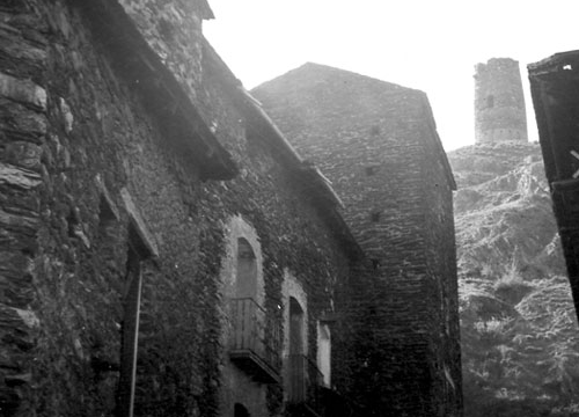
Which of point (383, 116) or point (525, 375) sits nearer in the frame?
point (383, 116)

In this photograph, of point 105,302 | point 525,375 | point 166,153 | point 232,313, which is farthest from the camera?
point 525,375

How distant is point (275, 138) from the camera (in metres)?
16.1

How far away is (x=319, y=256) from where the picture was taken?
1905 cm

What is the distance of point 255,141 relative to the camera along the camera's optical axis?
16.0 metres

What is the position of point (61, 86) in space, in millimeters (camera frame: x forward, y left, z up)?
(7525, 1668, 895)

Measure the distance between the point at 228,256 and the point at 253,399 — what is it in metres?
2.03

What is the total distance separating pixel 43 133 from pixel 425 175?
17.1 m

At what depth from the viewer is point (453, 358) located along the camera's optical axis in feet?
80.5

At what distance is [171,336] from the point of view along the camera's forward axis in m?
10.2

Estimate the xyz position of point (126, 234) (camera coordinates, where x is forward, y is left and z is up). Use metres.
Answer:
(9.02, 1.42, -0.23)

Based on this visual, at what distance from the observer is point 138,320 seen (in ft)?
30.5

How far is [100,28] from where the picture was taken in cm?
848

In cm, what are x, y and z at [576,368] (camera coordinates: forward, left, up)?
(3645, -995, -556)

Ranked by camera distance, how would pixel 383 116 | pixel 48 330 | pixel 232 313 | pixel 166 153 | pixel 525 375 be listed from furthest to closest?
pixel 525 375 → pixel 383 116 → pixel 232 313 → pixel 166 153 → pixel 48 330

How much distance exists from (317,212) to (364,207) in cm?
420

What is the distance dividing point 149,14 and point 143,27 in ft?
0.94

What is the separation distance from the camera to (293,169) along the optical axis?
17.3 meters

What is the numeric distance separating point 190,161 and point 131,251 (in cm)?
198

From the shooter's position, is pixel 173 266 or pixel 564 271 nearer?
pixel 173 266

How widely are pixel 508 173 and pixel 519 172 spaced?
0.74 metres

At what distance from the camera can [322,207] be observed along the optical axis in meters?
18.8
